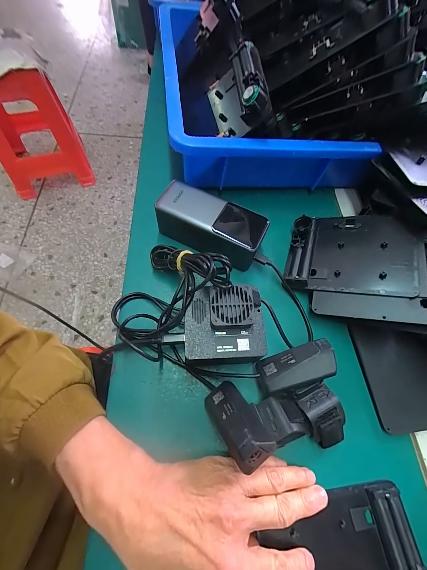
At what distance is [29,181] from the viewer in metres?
1.266

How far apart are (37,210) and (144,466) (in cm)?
147.3

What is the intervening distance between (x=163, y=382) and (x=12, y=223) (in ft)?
4.589

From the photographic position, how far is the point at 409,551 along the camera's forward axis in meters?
0.197

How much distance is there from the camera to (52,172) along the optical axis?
128.3cm

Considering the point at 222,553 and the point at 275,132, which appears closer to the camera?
the point at 222,553

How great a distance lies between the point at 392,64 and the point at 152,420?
16.81 inches

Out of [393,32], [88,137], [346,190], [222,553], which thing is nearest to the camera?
[222,553]

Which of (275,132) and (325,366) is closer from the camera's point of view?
(325,366)

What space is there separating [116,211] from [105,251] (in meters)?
0.248

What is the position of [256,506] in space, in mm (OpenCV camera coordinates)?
(32, 164, 184)

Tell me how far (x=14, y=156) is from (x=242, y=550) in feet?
5.148

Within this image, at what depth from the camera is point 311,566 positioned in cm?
19.0

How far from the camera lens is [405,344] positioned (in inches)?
10.67

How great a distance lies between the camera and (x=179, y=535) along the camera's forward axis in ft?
0.533

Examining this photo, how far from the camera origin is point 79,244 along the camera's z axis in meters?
1.191

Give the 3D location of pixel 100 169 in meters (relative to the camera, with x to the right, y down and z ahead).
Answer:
(-0.653, -0.666, 1.425)

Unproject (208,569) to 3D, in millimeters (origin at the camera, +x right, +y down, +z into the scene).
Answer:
(-3, 176, 153)

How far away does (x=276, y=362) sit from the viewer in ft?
0.759

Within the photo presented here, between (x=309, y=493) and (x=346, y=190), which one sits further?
(x=346, y=190)

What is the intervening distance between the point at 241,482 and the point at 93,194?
148.3cm

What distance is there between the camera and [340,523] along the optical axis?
0.209 m

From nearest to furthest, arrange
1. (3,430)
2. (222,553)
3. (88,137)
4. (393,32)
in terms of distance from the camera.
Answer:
(222,553), (3,430), (393,32), (88,137)
